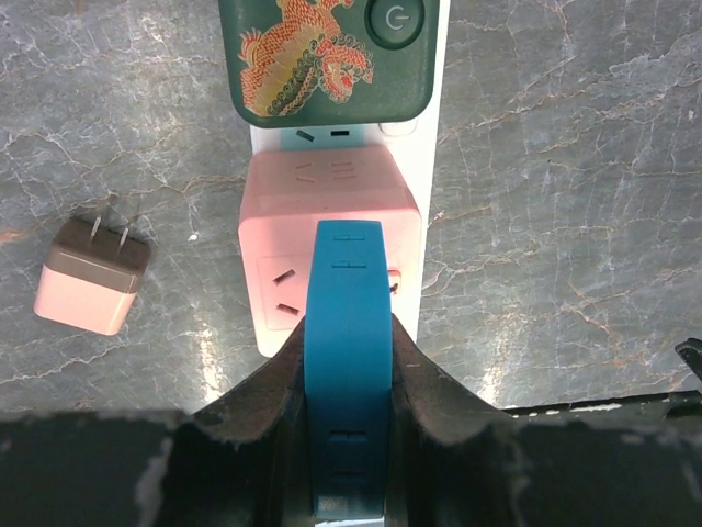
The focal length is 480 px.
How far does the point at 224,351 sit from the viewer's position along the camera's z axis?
0.288 metres

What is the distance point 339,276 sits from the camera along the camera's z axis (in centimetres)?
10.8

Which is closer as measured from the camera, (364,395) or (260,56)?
(364,395)

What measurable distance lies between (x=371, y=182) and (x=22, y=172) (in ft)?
0.535

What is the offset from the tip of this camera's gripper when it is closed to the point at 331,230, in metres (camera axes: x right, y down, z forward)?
(-0.004, -0.028, -0.026)

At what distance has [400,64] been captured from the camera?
0.414 ft

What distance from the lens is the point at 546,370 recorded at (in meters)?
0.344

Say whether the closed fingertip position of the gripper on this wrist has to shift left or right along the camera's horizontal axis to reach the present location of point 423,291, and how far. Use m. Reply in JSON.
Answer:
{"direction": "right", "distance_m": 0.044}

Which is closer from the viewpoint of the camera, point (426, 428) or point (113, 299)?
point (426, 428)

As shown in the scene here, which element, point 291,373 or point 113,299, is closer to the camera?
point 291,373

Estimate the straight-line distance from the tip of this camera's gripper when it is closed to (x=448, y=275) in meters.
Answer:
0.145

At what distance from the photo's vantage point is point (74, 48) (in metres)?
0.190

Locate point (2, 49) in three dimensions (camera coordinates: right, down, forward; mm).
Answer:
(-138, -84, 187)

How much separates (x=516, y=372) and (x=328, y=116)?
270 mm

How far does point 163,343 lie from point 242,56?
204mm

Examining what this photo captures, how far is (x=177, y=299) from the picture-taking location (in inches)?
10.35

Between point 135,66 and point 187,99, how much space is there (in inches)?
0.91

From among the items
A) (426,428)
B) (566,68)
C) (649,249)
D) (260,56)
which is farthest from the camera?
(649,249)

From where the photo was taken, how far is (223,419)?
73 mm

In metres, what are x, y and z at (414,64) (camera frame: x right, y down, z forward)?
(0.017, -0.053, 0.127)

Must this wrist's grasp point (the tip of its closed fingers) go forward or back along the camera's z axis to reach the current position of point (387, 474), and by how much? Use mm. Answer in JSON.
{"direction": "back", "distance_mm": 46}

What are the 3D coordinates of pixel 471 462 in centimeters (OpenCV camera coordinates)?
(1.1, 1.8, 4.3)

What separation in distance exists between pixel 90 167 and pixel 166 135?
1.52 inches

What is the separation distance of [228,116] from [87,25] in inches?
2.47

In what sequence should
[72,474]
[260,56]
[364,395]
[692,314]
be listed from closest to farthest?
[72,474], [364,395], [260,56], [692,314]

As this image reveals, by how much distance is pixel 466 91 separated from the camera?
8.79 inches

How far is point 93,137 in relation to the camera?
0.210m
